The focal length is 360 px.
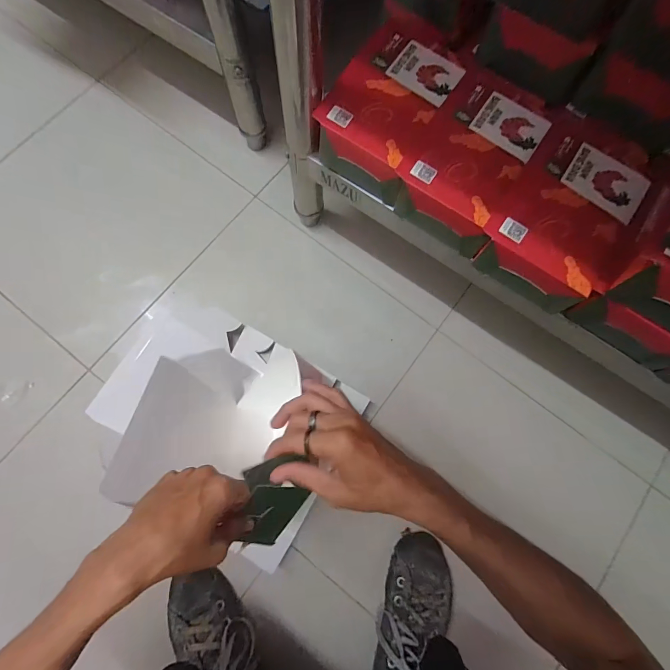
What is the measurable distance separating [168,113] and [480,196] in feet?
2.16

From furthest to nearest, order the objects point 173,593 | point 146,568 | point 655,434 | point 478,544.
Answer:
point 655,434, point 173,593, point 478,544, point 146,568

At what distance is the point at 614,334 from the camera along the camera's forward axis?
393 millimetres

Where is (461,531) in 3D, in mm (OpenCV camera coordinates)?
(95, 148, 274)

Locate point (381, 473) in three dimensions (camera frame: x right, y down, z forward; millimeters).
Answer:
(34, 102, 268)

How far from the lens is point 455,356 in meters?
0.60

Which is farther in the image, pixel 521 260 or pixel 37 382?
pixel 37 382

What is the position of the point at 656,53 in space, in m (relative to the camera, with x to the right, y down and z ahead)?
(0.306, -0.268, 0.345)

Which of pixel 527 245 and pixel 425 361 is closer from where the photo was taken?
pixel 527 245

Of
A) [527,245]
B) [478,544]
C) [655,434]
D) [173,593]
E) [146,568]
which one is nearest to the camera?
[146,568]

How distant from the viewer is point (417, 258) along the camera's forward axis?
631 millimetres

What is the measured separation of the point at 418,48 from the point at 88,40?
67.5 cm

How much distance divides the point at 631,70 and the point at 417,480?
0.45 metres

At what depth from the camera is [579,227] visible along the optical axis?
378 millimetres

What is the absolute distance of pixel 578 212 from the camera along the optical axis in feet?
1.25

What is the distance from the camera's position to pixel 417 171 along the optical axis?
386 mm

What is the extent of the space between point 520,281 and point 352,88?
283mm

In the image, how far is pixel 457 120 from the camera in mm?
401

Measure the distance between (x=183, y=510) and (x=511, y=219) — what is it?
15.71 inches

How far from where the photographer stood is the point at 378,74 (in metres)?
0.41

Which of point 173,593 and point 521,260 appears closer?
point 521,260

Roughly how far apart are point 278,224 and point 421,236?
311 mm

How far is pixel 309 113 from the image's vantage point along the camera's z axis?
1.331ft
